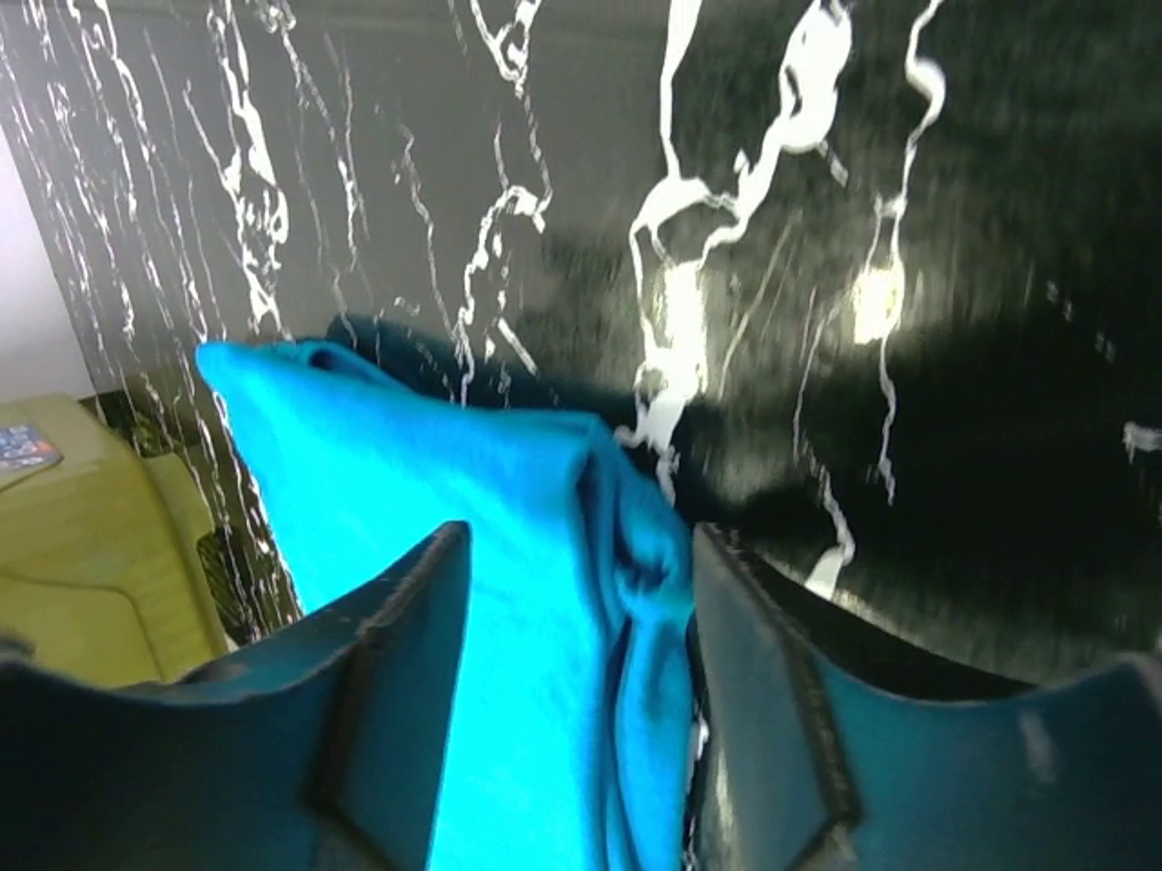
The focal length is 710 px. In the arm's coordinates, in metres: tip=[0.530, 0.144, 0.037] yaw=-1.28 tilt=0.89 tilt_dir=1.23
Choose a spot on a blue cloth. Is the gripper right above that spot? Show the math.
Blue cloth: pixel (571, 712)
Where the gripper would land: (617, 517)
Error right in the image ~ -0.008 m
Error up in the image ~ -0.054 m
Image right, in the arm's axes = (cos(yaw), sin(yaw)) = (cos(-1.28), sin(-1.28)) = (0.287, -0.958)
Image up, in the arm's axes = (-sin(yaw), cos(yaw)) = (0.958, 0.287)
Move = error right * image right + error up * image up = -0.008 * (0.287, -0.958) + (-0.054) * (0.958, 0.287) = (-0.054, -0.008) m
Goal = tip + move = (0.530, 0.144) + (-0.054, -0.008) = (0.476, 0.136) m
Length of the move = sqrt((-0.054)**2 + (-0.008)**2) = 0.055 m
Lined up (within 0.02 m)? 0.055 >= 0.02, so no
